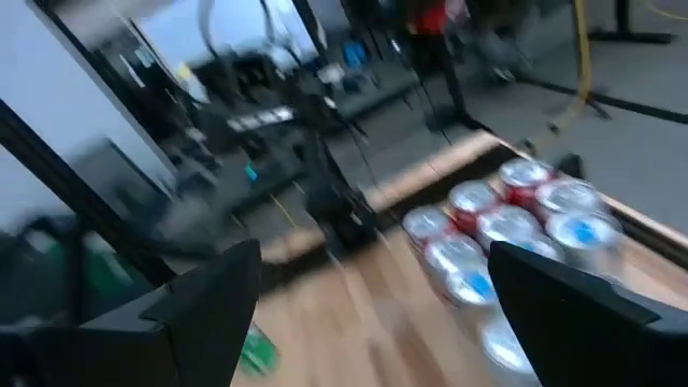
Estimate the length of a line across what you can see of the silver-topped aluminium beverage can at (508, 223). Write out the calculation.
Actual span ~ 6.0 cm
Edges: (478, 233), (533, 216)
Apparent span = sqrt((533 - 478)**2 + (233 - 216)**2) = 58 px
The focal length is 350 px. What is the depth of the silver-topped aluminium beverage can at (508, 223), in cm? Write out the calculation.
Distance = focal length * actual span / apparent span = 350 * 6.0 / 58 = 36.2 cm
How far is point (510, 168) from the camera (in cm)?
45.3
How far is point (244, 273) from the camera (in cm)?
9.0
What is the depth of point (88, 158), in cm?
275.4
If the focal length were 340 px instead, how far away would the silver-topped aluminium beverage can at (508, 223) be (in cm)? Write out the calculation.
Distance = focal length * actual span / apparent span = 340 * 6.0 / 58 = 35.2 cm
